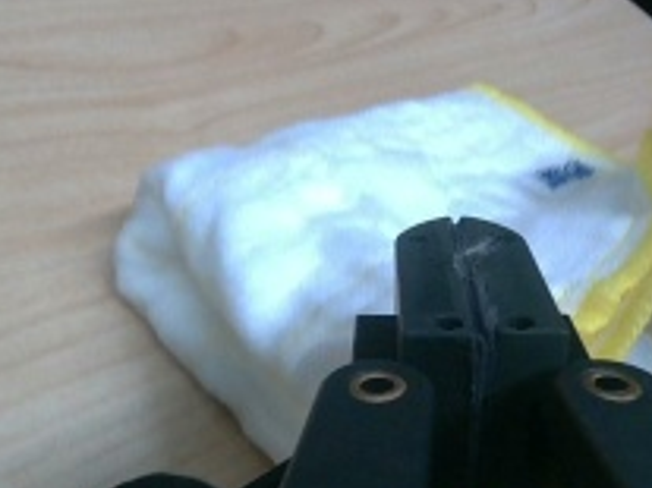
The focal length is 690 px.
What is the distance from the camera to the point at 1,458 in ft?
0.50

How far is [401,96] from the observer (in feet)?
0.95

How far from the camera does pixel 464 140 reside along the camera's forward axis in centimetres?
20.5

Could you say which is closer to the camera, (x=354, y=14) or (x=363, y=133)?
(x=363, y=133)

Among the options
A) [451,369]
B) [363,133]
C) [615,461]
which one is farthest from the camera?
[363,133]

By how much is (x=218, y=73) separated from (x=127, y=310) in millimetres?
112

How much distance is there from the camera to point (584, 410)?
0.07 m

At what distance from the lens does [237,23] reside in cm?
28.7

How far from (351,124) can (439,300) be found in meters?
0.12

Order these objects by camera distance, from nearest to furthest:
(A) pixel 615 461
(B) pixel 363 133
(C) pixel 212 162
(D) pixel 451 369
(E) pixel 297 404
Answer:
1. (A) pixel 615 461
2. (D) pixel 451 369
3. (E) pixel 297 404
4. (C) pixel 212 162
5. (B) pixel 363 133

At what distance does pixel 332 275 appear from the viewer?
145mm

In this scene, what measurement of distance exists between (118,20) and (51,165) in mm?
80

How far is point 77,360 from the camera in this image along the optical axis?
0.560 ft

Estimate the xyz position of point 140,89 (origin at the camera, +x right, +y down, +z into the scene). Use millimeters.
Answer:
(-63, -53, 241)

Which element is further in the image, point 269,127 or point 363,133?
point 269,127

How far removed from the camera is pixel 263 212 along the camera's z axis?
162mm

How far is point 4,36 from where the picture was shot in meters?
0.24

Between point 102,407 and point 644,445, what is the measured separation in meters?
0.13

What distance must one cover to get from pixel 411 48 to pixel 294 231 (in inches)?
7.39

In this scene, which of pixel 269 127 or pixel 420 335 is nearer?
pixel 420 335

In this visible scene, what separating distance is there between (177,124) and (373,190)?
0.09 metres

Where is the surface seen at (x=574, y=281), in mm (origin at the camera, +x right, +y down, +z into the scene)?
(53, 8, 140)

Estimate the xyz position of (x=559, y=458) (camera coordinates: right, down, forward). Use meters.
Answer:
(0.025, 0.023, 0.070)
